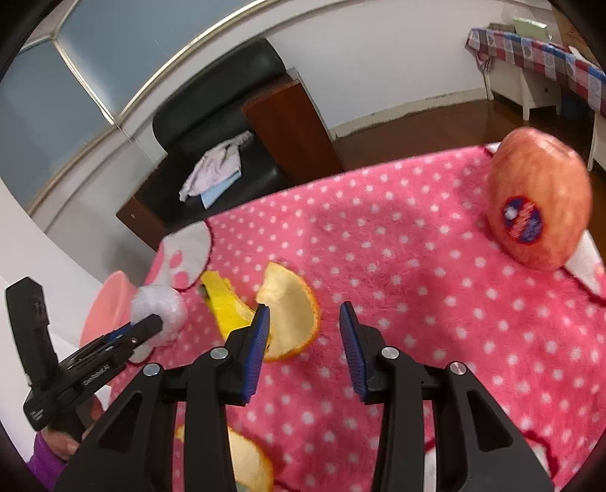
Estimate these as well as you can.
How far off is point (237, 351) from whoever took this picture, in centimeters? 8.4 cm
Which is the closer of the two, point (455, 331) or point (372, 290)? Point (455, 331)
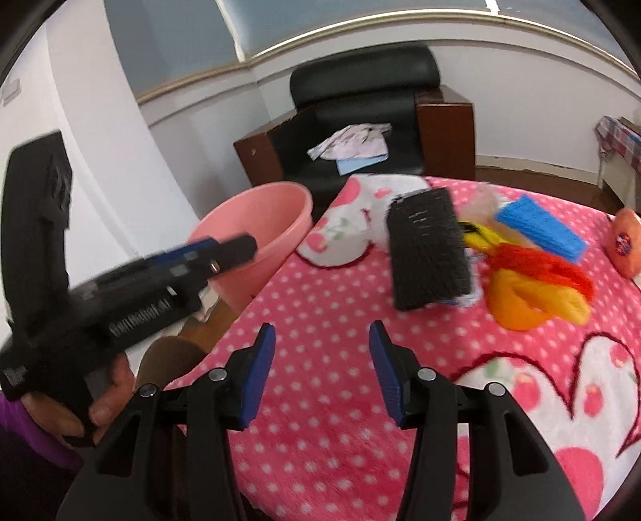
How far off is point (438, 318) from whoever took this picture, in centimeters? 19.8 cm
Which is the closer of the two, point (456, 307) or point (140, 328)? Point (140, 328)
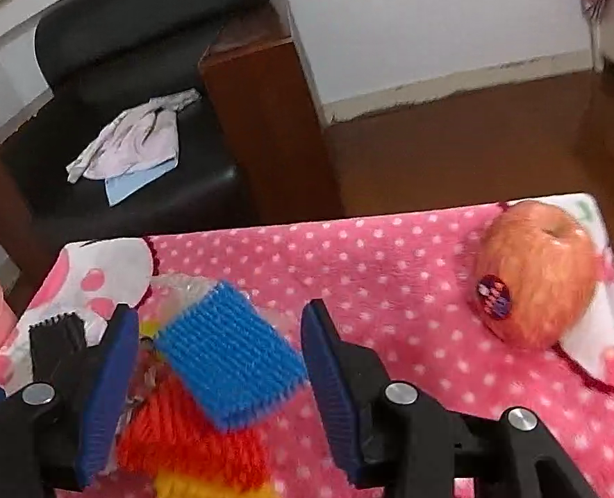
How far off is point (239, 156) from whoever took this picture, in centimeters? 81.1 cm
Which is the closer of the two, point (524, 10) or point (138, 3)? Point (138, 3)
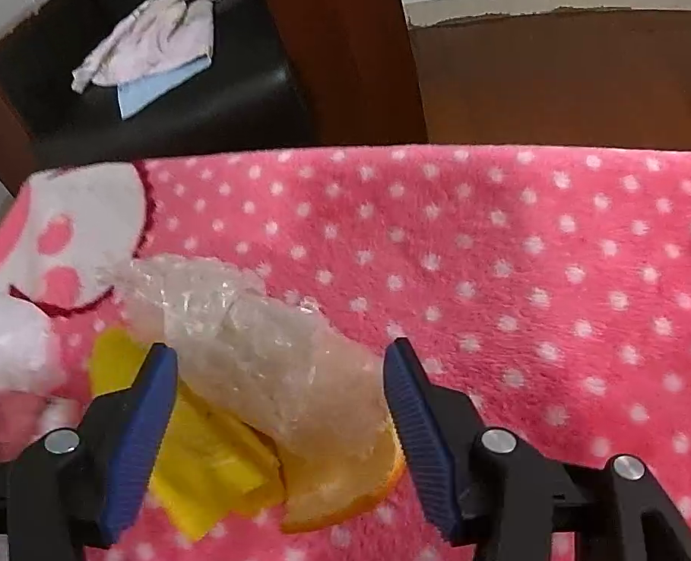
How far off is point (406, 533) from whoever took this picture, in centimeters? 12.7 cm
Which is the closer of the two, point (372, 61) or point (568, 37)? Point (372, 61)
